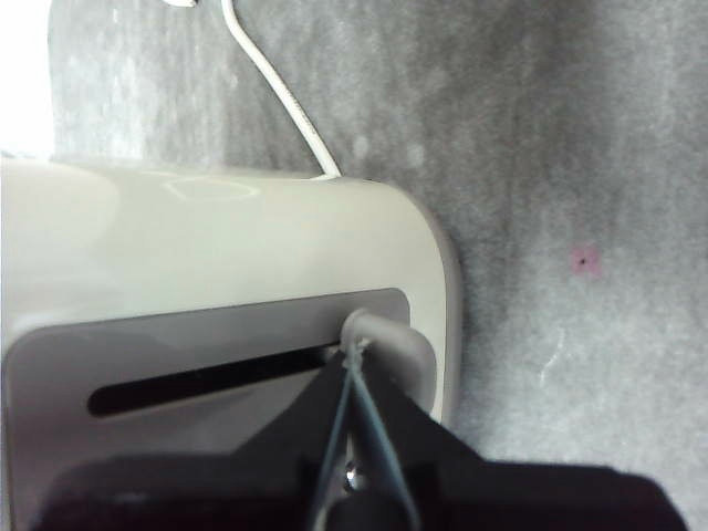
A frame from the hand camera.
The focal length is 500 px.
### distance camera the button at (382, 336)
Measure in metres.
About 0.134 m

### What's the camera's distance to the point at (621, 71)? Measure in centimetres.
About 14.2 cm

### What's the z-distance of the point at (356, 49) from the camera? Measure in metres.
About 0.221 m

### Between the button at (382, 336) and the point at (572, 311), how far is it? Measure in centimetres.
About 6.7 cm

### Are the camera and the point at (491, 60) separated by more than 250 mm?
No

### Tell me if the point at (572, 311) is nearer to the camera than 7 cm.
No

